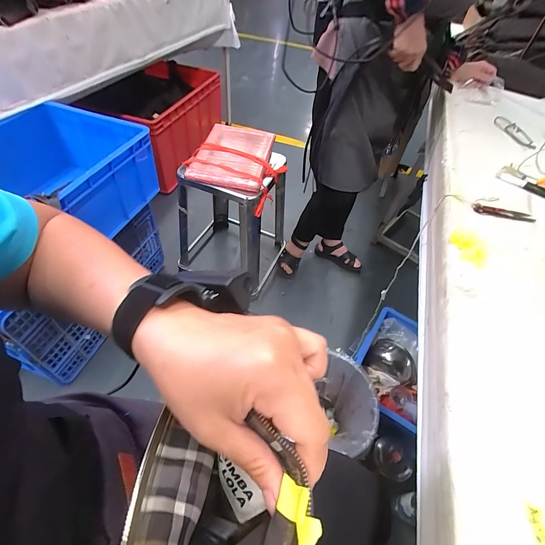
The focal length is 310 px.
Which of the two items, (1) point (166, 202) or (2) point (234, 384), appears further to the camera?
(1) point (166, 202)

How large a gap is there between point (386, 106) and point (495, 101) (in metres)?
0.324

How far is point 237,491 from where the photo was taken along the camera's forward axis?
0.622 ft

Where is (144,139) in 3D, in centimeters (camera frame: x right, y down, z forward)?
(-36.7, -38.0, 89.0)

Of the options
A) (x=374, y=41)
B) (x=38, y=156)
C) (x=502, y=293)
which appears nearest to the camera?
(x=502, y=293)

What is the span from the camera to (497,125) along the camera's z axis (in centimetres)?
79.8

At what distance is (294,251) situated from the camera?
140.4 centimetres

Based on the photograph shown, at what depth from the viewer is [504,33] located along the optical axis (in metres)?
1.066

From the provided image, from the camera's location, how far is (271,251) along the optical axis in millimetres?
1577

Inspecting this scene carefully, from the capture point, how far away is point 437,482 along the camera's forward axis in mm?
299

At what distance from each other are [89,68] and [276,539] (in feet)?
4.958

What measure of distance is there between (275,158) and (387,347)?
0.761m

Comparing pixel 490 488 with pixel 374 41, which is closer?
pixel 490 488

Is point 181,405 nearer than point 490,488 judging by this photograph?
Yes

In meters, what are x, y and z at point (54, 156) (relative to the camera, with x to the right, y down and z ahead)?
(-0.768, -0.407, 1.090)

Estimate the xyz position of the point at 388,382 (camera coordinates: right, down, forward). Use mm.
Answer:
(365, 349, 979)

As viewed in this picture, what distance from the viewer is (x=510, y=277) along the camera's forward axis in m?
0.435

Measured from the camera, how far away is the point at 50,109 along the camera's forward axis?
970 millimetres

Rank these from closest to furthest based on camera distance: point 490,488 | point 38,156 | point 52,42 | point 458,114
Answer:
point 490,488 < point 458,114 < point 52,42 < point 38,156

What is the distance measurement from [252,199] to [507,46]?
3.155 feet

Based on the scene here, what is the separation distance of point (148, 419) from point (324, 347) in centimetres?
28.1

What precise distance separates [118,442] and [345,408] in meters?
0.785

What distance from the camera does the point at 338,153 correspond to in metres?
0.925
